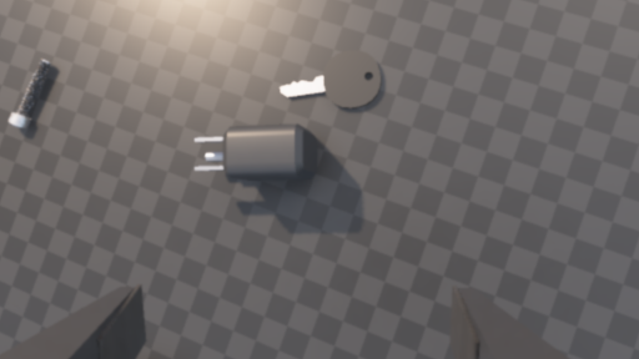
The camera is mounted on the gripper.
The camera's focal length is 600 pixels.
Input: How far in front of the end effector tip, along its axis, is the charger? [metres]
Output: 0.12 m
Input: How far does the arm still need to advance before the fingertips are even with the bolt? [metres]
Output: 0.18 m
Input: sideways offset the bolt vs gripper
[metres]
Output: left: 0.15 m
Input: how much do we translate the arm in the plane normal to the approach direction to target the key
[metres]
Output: right: 0.01 m and up: 0.03 m
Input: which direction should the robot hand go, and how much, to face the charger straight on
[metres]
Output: left: 0.02 m and up: 0.01 m
